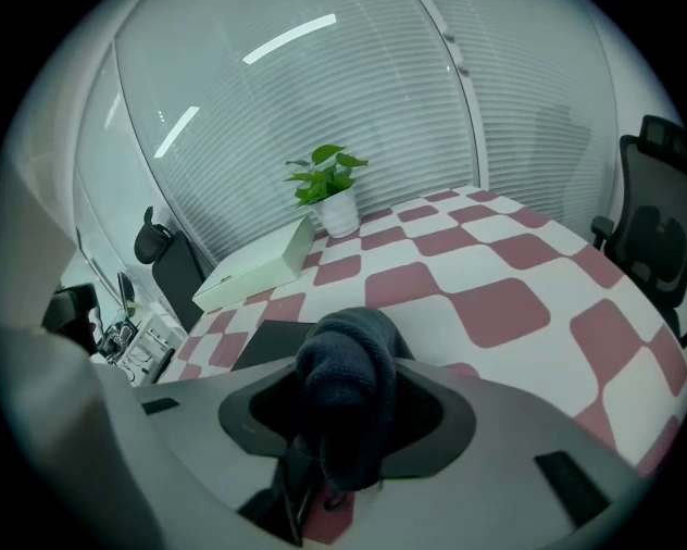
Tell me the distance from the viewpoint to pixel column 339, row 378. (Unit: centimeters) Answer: 6.9
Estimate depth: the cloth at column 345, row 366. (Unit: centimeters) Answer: 6.9
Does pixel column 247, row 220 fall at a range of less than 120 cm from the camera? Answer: Yes.
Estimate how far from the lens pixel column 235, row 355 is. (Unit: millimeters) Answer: 199
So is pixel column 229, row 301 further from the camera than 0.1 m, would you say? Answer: Yes.
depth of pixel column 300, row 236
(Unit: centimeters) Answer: 37.0
